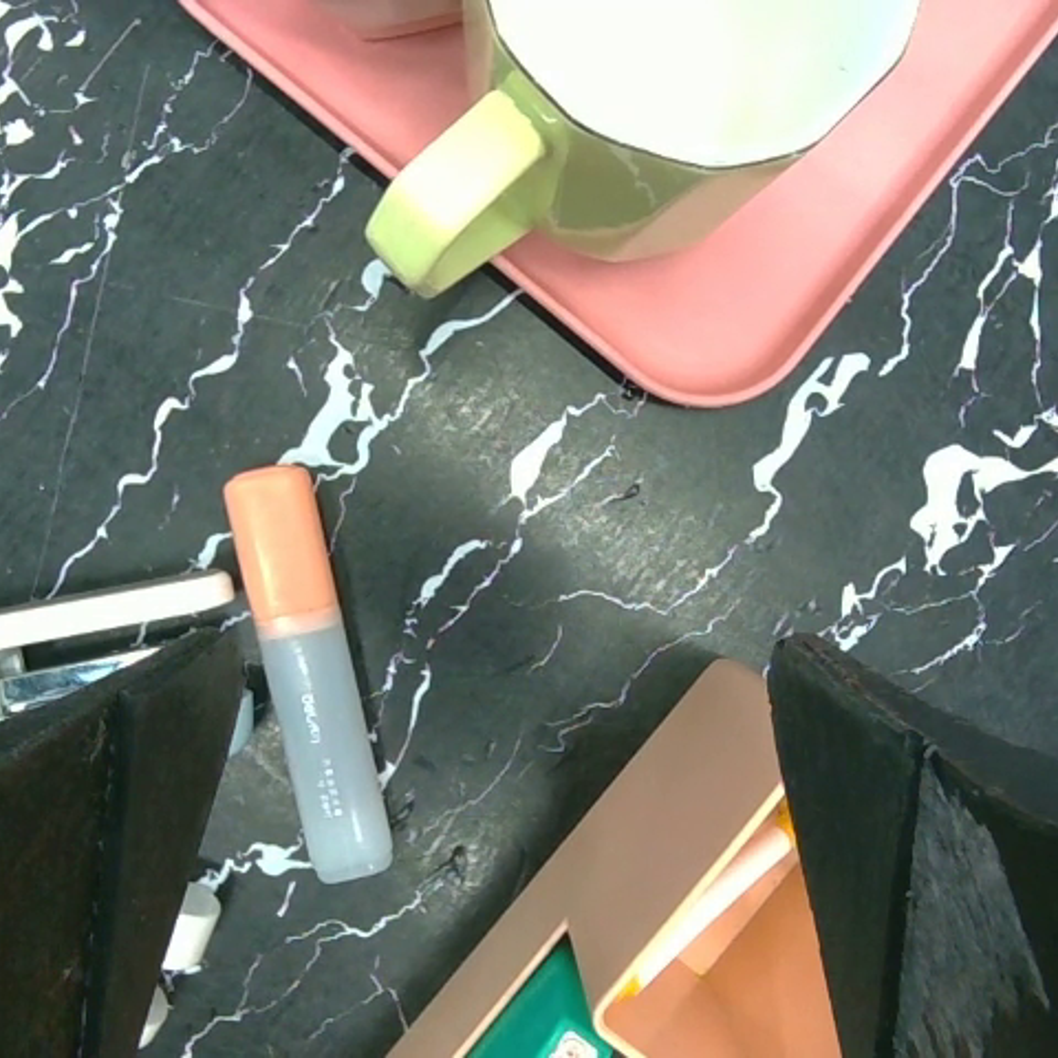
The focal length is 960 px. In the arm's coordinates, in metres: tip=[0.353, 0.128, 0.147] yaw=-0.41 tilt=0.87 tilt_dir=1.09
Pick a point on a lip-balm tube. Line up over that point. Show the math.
Lip-balm tube: pixel (305, 673)
Where the gripper would land: (478, 594)
Error right in the image ≈ -0.048 m
Error up in the image ≈ -0.020 m
Image right, in the arm's axes = (cos(yaw), sin(yaw)) = (cos(-0.41), sin(-0.41)) = (0.917, -0.399)
Image up, in the arm's axes = (-sin(yaw), cos(yaw)) = (0.399, 0.917)
Move = error right × image right + error up × image up = -0.048 × (0.917, -0.399) + (-0.020) × (0.399, 0.917) = (-0.052, 0.001) m
New position = tip + move = (0.353, 0.128) + (-0.052, 0.001) = (0.301, 0.129) m
Distance to move = √((-0.052)² + 0.001²) = 0.052 m
Lined up before the move (within 0.02 m)? 0.052 ≥ 0.02, so no
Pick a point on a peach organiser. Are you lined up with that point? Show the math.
Peach organiser: pixel (673, 884)
Where the gripper would land: (478, 594)
Error right in the image ≈ 0.041 m
Error up in the image ≈ -0.060 m
Image right, in the arm's axes = (cos(yaw), sin(yaw)) = (cos(-0.41), sin(-0.41)) = (0.917, -0.399)
Image up, in the arm's axes = (-sin(yaw), cos(yaw)) = (0.399, 0.917)
Move = error right × image right + error up × image up = 0.041 × (0.917, -0.399) + (-0.060) × (0.399, 0.917) = (0.014, -0.071) m
New position = tip + move = (0.353, 0.128) + (0.014, -0.071) = (0.367, 0.057) m
Distance to move = √(0.014² + (-0.071)²) = 0.072 m
Lined up (within 0.02 m)? 0.072 ≥ 0.02, so no
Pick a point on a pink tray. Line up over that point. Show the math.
Pink tray: pixel (847, 245)
Where the gripper would land: (478, 594)
Error right in the image ≈ 0.109 m
Error up in the image ≈ 0.103 m
Image right, in the arm's axes = (cos(yaw), sin(yaw)) = (cos(-0.41), sin(-0.41)) = (0.917, -0.399)
Image up, in the arm's axes = (-sin(yaw), cos(yaw)) = (0.399, 0.917)
Move = error right × image right + error up × image up = 0.109 × (0.917, -0.399) + 0.103 × (0.399, 0.917) = (0.141, 0.051) m
New position = tip + move = (0.353, 0.128) + (0.141, 0.051) = (0.494, 0.179) m
Distance to move = √(0.141² + 0.051²) = 0.150 m
Lined up before the move (within 0.02 m)? 0.150 ≥ 0.02, so no
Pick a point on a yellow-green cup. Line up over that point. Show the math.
Yellow-green cup: pixel (673, 113)
Where the gripper would land: (478, 594)
Error right in the image ≈ 0.032 m
Error up in the image ≈ 0.092 m
Image right, in the arm's axes = (cos(yaw), sin(yaw)) = (cos(-0.41), sin(-0.41)) = (0.917, -0.399)
Image up, in the arm's axes = (-sin(yaw), cos(yaw)) = (0.399, 0.917)
Move = error right × image right + error up × image up = 0.032 × (0.917, -0.399) + 0.092 × (0.399, 0.917) = (0.066, 0.072) m
New position = tip + move = (0.353, 0.128) + (0.066, 0.072) = (0.419, 0.200) m
Distance to move = √(0.066² + 0.072²) = 0.098 m
Lined up before the move (within 0.02 m)? 0.098 ≥ 0.02, so no
